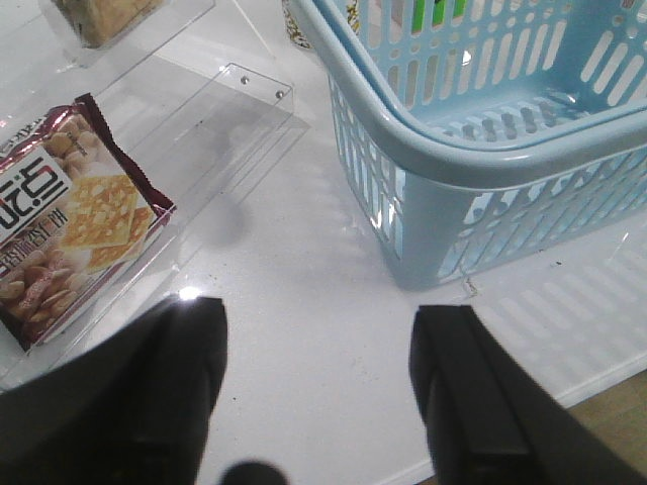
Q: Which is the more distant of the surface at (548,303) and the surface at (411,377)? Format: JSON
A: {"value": "surface at (548,303)"}
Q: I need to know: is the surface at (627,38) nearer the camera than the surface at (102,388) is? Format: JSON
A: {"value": false}
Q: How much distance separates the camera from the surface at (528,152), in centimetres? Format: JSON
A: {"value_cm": 22.7}
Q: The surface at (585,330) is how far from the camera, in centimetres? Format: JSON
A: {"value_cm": 37.0}
